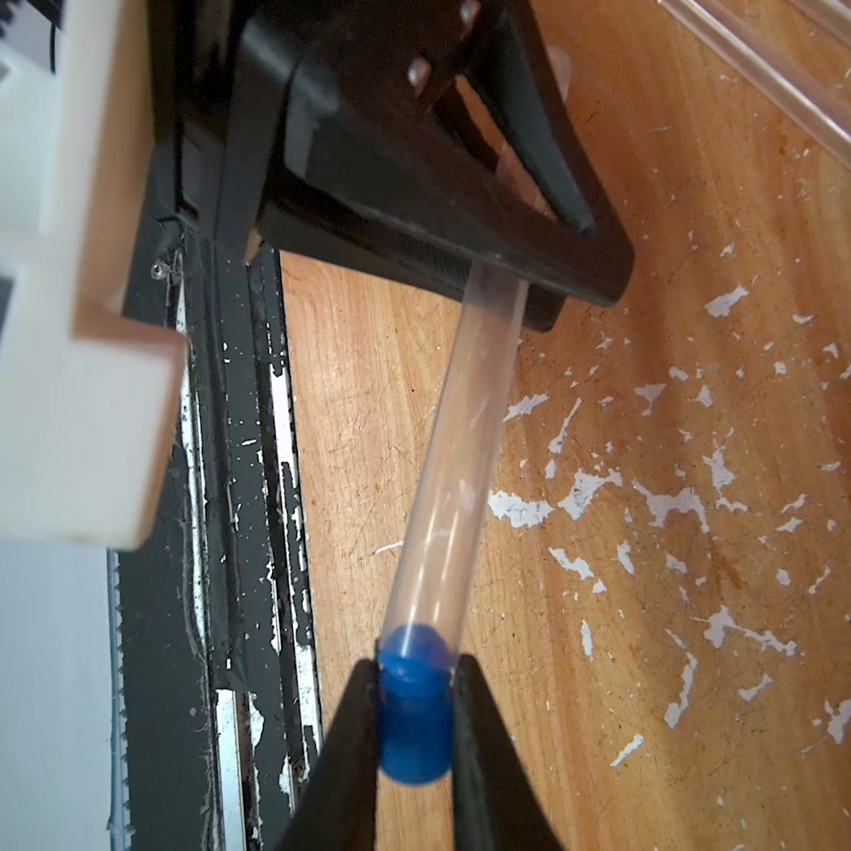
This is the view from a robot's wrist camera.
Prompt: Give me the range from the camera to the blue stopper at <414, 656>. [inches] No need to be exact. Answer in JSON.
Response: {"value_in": 3}

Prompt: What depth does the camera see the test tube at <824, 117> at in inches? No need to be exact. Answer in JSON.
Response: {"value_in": 9}

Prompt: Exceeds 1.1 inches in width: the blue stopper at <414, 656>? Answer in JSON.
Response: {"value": false}

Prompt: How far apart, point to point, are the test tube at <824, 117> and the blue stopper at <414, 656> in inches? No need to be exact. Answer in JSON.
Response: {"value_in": 12}

